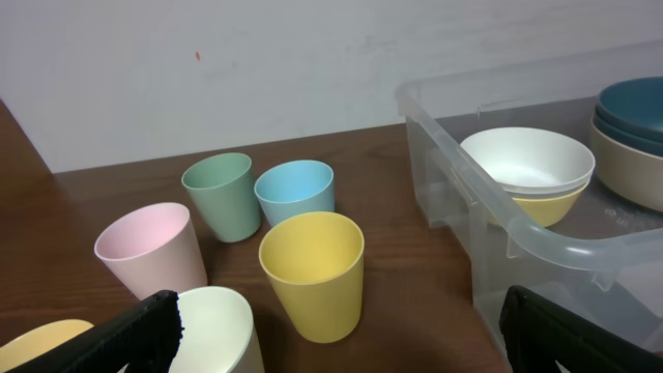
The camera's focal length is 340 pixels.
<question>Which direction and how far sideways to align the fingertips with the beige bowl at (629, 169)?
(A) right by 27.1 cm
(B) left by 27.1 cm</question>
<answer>A</answer>
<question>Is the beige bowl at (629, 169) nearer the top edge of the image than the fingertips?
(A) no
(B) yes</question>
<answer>B</answer>
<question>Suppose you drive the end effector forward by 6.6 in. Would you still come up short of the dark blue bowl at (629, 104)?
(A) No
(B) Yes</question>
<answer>B</answer>
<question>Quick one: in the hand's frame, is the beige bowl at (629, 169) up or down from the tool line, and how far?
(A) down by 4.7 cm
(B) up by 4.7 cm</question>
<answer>A</answer>
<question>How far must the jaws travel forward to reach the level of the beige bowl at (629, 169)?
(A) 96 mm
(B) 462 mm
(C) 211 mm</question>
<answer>C</answer>
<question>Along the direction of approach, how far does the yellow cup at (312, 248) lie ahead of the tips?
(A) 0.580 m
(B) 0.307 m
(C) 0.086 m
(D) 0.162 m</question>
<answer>D</answer>
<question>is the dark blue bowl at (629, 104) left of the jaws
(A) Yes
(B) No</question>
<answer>B</answer>
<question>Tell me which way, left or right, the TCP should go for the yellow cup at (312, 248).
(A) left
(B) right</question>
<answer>A</answer>
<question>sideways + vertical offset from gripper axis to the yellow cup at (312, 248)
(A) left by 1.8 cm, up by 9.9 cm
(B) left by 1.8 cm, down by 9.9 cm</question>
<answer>B</answer>
